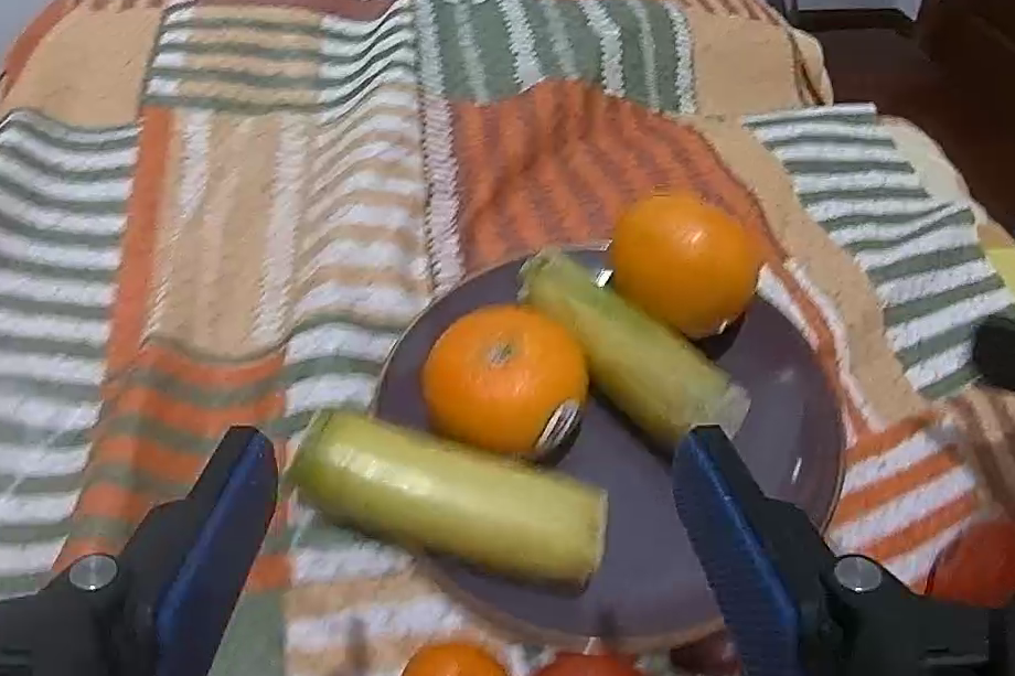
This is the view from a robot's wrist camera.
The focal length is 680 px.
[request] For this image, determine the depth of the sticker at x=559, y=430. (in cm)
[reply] 24.3 centimeters, roughly.
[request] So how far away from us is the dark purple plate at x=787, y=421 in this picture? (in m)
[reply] The depth is 0.261 meters.
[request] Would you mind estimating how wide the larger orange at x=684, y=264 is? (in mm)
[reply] Something like 65 millimeters.
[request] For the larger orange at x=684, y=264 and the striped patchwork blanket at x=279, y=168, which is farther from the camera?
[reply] The farther one is the striped patchwork blanket.
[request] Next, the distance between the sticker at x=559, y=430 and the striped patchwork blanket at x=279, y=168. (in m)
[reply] About 0.243 meters, straight-line.
